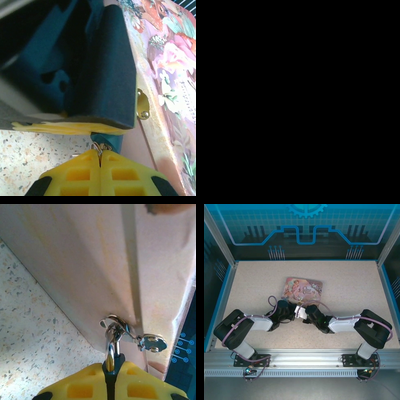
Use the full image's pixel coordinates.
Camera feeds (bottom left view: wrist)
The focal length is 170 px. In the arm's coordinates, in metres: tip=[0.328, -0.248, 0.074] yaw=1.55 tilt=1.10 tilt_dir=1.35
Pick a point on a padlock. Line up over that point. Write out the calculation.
Padlock: at (111, 349)
Where the gripper would land: (30, 334)
Offset right in the image ≈ 0.000 m
Offset up in the image ≈ 0.019 m (as if seen from straight overhead; perspective puts the point's pixel below the landing spot)
Image right, in the arm's axes = (cos(yaw), sin(yaw)) = (cos(1.55), sin(1.55)) = (0.021, 1.000)
Image up, in the arm's axes = (-sin(yaw), cos(yaw)) = (-1.000, 0.021)
Move = offset right * image right + offset up * image up = 0.000 * (0.021, 1.000) + 0.019 * (-1.000, 0.021) = (-0.019, 0.000) m
Goal = tip + move = (0.328, -0.248) + (-0.019, 0.000) = (0.309, -0.248) m
Length of the move = sqrt((-0.019)^2 + 0.000^2) = 0.019 m
Lined up before moving (within 0.02 m)? 0.019 < 0.02, so yes
